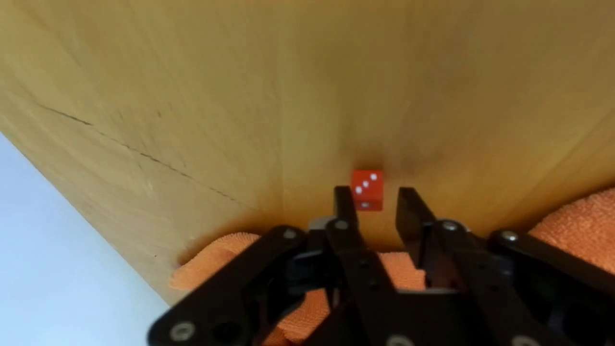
Of the surface at (534,16) and the surface at (393,181), the shallower in depth is the surface at (534,16).
The additional distance from the camera to the surface at (293,158), beyond the surface at (326,61), is 5 centimetres.
The photo places the dice at (367,185) at a depth of 17 centimetres.
Relative to the camera, the surface at (473,274) sits at a depth of 9 centimetres.
The surface at (107,238) lies at roughly 29 centimetres from the camera.
Looking through the camera, the surface at (563,162) is about 16 centimetres away.
The segment joining the dice at (367,185) and the surface at (473,274) has a length of 8 centimetres.
